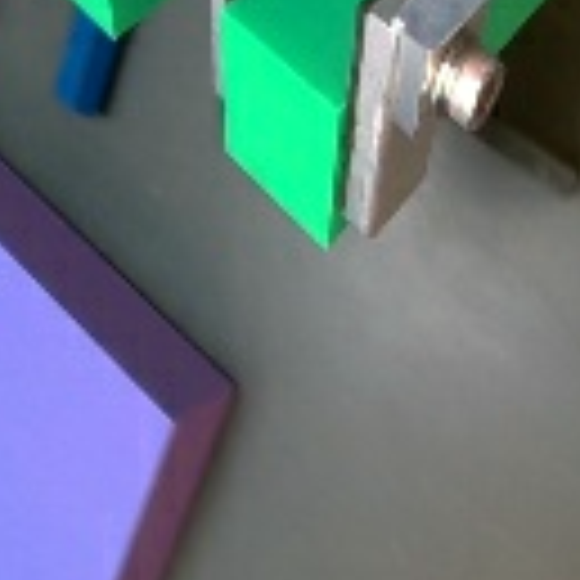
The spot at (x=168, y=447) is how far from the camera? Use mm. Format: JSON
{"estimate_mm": 267}
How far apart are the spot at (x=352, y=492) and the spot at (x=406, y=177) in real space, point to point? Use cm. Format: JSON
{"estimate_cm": 17}
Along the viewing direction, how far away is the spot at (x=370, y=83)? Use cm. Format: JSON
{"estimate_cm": 12}
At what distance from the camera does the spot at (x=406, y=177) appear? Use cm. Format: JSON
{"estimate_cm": 14}
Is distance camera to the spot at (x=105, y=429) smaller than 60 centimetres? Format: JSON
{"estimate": true}
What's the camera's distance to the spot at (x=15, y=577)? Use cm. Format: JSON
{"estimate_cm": 30}
